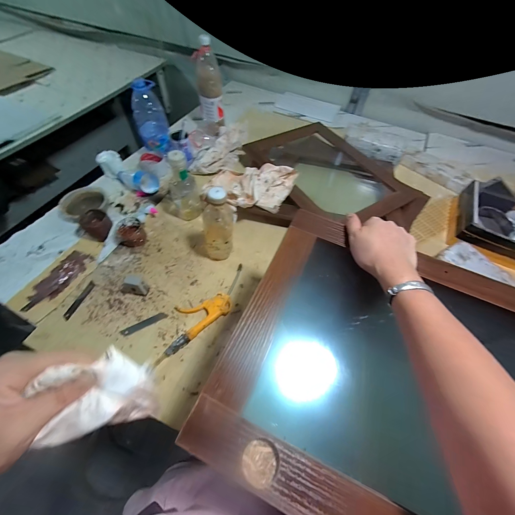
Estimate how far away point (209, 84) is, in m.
0.832
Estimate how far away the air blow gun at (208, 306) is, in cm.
55.9
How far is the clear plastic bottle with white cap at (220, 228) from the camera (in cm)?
56.9
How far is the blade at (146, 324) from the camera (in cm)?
53.8
